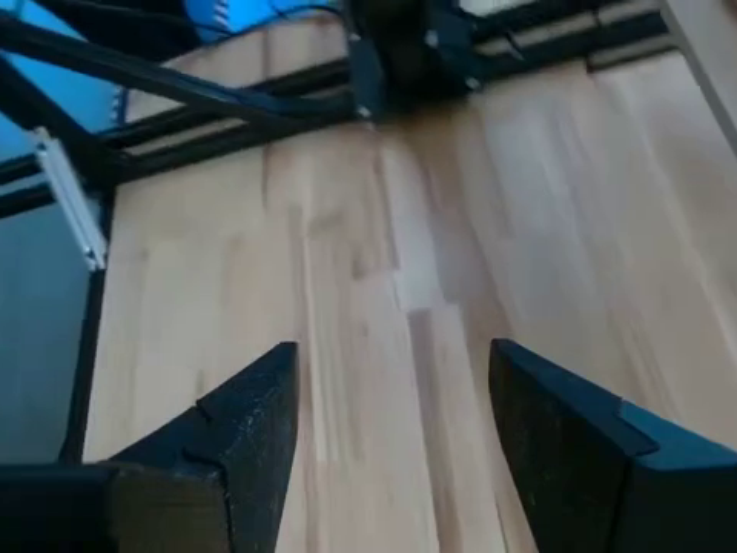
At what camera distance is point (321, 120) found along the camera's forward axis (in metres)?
0.523

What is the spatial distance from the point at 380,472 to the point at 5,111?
0.474 meters

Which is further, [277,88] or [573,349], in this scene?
[277,88]

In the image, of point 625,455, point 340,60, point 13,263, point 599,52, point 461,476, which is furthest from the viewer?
point 13,263

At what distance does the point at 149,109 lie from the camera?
607 mm

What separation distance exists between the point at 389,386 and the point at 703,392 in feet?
0.727

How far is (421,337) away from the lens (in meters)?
0.414

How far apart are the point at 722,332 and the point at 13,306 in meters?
2.047

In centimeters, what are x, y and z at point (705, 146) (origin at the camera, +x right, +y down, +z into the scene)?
(27.8, -10.7, 41.8)

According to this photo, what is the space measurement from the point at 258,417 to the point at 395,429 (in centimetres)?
33.7

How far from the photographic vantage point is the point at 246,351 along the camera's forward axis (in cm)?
44.9

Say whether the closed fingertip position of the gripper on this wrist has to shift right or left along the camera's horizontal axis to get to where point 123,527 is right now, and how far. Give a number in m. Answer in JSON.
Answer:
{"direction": "left", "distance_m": 0.024}

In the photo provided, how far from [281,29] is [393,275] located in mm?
375

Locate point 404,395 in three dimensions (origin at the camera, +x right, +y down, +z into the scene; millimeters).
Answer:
(28, 95, 398)

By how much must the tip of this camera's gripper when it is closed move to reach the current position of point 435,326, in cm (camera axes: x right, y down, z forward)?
(4.8, 2.3, 30.5)

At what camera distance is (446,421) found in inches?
15.07

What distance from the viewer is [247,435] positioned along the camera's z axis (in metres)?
0.064

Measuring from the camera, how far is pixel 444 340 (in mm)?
408

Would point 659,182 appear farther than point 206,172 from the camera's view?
No

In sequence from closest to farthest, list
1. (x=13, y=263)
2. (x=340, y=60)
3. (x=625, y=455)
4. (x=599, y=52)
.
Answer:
(x=625, y=455), (x=599, y=52), (x=340, y=60), (x=13, y=263)

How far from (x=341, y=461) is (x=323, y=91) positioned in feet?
1.253

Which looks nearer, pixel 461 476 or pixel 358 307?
pixel 461 476

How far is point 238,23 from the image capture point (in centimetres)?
63.4

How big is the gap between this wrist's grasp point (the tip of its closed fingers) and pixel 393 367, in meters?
0.306

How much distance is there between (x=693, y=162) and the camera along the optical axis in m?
0.415

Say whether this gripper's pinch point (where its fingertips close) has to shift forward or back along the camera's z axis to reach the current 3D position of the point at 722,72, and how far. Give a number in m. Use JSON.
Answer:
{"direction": "forward", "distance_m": 0.166}

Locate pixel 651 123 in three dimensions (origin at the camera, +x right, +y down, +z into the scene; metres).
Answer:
(0.245, -0.133, 0.438)
